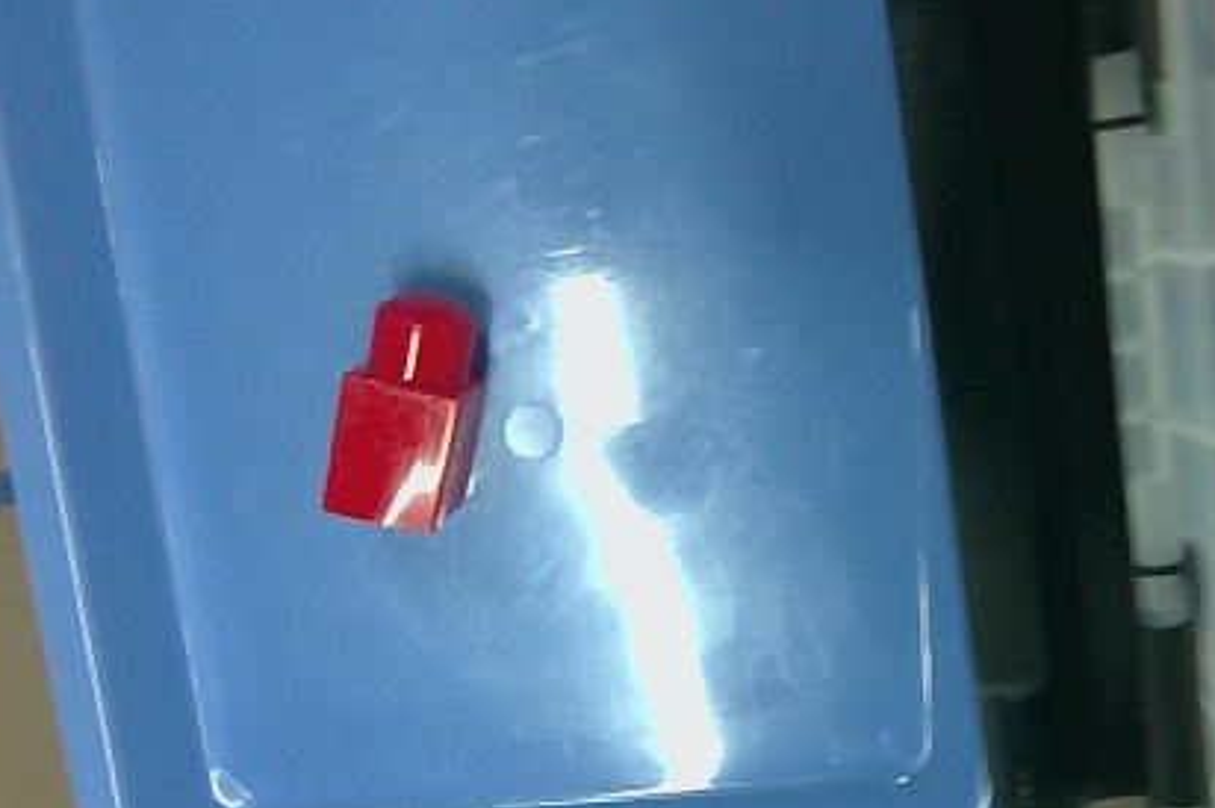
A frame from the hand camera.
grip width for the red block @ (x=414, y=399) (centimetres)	3.4
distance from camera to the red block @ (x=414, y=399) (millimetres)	350
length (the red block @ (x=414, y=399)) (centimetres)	6.0
